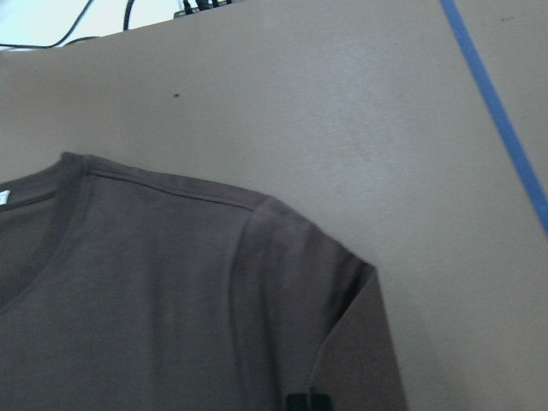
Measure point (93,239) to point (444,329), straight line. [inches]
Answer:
8.9 inches.
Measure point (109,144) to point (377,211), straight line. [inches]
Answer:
7.9 inches.
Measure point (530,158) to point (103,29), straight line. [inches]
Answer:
19.2 inches.
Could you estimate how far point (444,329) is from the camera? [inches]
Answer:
8.6 inches.
